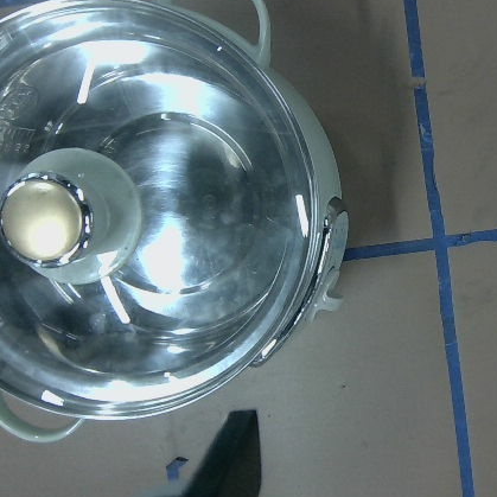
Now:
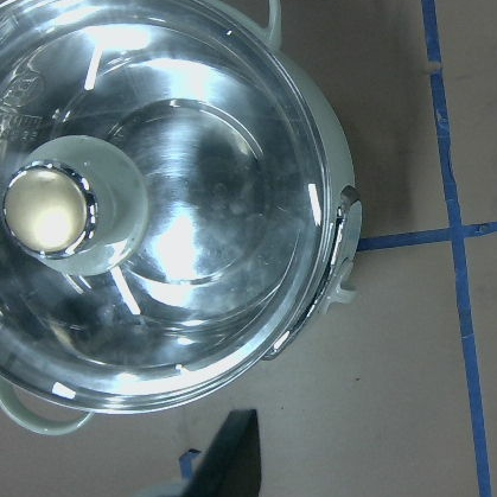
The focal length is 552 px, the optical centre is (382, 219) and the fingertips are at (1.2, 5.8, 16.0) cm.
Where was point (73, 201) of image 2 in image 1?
[69, 211]
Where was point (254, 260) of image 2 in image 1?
[243, 269]
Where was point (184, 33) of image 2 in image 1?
[176, 50]
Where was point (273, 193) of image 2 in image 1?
[262, 204]
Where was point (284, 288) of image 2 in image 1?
[272, 296]
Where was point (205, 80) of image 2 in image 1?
[196, 94]
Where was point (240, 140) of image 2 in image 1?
[229, 152]
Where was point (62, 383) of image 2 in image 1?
[51, 391]
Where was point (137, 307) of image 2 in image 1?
[126, 316]
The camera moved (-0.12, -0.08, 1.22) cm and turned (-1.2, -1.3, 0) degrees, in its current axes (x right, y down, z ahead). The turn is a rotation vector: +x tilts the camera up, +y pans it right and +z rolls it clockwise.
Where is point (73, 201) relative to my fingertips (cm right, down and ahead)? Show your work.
In image 1: (69, 211)
Lens distortion: small
Without the rotation = (69, 211) rotated by (1.2, 1.3, 0) degrees = (85, 200)
Parallax in x = 85 - 73 = 12 px
Pixels from centre = 85 - 382 = -297 px
Depth = (focal length * move right - pixels from centre * move ahead) / parallax = (552 * (-0.12) - (-297) * 1.22) / 12 = (-66.24 - (-362.34)) / 12 = 296.1 / 12 = 24.7 cm
Right of the camera = (x - centre x) * depth / focal length = (73 - 382) * 24.7 / 552 = -13.8 cm
Down from the camera = (y - centre y) * depth / focal length = (201 - 219) * 24.7 / 552 = -0.8 cm
From the fingertips = (right, down, depth) - fingertips = (-13.8, -0.8, 24.7) - (1.2, 5.8, 16.0) = (-15.0, -6.6, 8.7) cm
If I closed now, would that point be between the fingertips? no
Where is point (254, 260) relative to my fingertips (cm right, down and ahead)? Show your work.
In image 1: (243, 269)
Lens distortion: small
Without the rotation = (243, 269) rotated by (1.2, 1.3, 0) degrees = (256, 257)
Parallax in y = 257 - 260 = -3 px, too small to triangulate
Depth by eye ~ 34.5 cm
Right of the camera = (x - centre x) * depth / focal length = (254 - 382) * 34.5 / 552 = -8.0 cm
Down from the camera = (y - centre y) * depth / focal length = (260 - 219) * 34.5 / 552 = 2.6 cm
From the fingertips = (right, down, depth) - fingertips = (-8.0, 2.6, 34.5) - (1.2, 5.8, 16.0) = (-9.2, -3.2, 18.5) cm
If I closed now, would that point be between the fingertips? no
